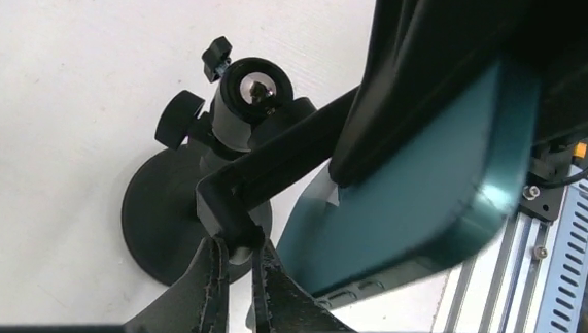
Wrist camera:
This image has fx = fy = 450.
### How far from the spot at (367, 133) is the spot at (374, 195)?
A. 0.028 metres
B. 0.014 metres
B.

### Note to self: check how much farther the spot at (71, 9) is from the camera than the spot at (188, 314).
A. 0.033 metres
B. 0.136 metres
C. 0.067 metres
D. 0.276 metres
D.

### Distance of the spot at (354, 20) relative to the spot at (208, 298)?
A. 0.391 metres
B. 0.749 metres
A.

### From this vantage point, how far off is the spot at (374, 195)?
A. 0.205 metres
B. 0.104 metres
B.

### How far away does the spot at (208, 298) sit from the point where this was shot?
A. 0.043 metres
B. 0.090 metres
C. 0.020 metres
B.

